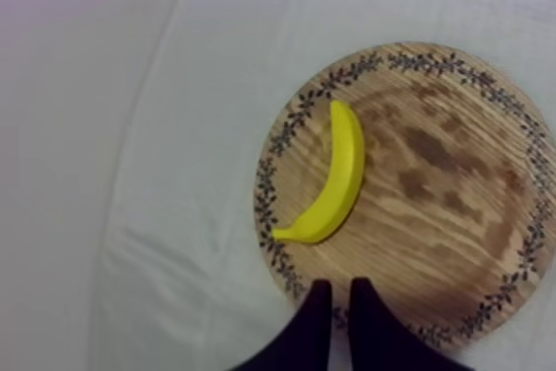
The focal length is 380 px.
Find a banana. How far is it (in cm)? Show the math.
Location: (322, 216)
Opposite edges: (301, 241), (357, 119)
Apparent size = √((357 − 301)² + (241 − 119)²) = 134 px
True size ≈ 15.1 cm
Depth = focal length × true size ÷ apparent size = 380 × 15.1 ÷ 134 = 42.8 cm
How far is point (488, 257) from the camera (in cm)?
36.8
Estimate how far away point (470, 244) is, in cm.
37.6
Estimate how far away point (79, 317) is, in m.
0.493
